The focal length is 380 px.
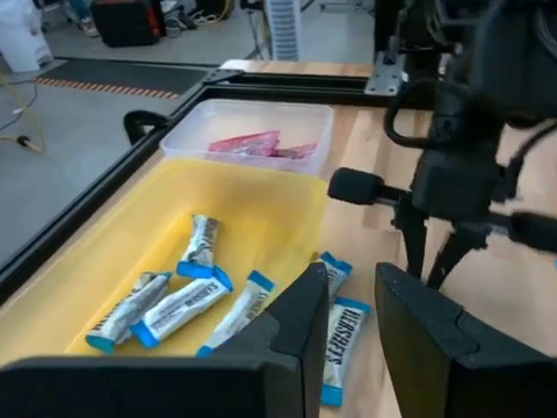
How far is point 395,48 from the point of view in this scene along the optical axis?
2.201 ft

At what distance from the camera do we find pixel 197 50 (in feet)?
11.794

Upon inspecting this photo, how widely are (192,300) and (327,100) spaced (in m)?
0.414

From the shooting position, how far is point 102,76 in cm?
336.5

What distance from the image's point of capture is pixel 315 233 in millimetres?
369

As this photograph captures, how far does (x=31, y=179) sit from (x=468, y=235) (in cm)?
250.5

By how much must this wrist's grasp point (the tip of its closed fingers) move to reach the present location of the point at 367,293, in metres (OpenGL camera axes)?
(0.059, -0.056, -0.227)

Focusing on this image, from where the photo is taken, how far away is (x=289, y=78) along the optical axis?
67.1 centimetres

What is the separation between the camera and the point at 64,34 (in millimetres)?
4373

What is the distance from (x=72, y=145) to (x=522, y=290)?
8.852 ft

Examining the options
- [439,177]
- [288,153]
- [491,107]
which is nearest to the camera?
[491,107]

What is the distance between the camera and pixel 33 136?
8.728 feet

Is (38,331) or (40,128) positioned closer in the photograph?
(38,331)

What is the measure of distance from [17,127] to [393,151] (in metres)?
3.049

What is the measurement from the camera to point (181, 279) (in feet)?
1.227

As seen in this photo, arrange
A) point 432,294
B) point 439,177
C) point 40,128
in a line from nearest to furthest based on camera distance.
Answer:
1. point 432,294
2. point 439,177
3. point 40,128

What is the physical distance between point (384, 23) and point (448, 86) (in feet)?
2.029

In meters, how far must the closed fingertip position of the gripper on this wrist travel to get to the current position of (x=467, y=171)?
0.178

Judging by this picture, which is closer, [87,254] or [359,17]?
[87,254]

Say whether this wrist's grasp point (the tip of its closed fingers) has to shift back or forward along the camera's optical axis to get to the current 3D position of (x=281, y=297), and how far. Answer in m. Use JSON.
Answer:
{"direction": "back", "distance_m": 0.026}

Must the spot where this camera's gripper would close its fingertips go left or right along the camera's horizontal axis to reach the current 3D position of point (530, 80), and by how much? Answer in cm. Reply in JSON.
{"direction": "right", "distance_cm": 11.9}

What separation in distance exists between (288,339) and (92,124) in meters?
2.964

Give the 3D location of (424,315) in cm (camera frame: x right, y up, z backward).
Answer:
(2.8, -2.0, -7.0)

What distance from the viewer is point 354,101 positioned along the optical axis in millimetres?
602

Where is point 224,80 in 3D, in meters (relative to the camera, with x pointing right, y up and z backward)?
(-0.096, 0.232, -0.694)

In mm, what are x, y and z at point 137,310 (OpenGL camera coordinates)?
(-120, -87, -335)

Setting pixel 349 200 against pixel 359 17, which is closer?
pixel 349 200
